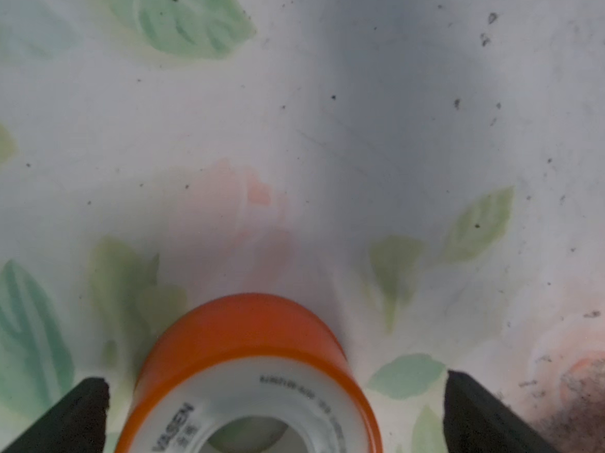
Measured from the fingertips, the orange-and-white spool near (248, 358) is 1.5 cm away.
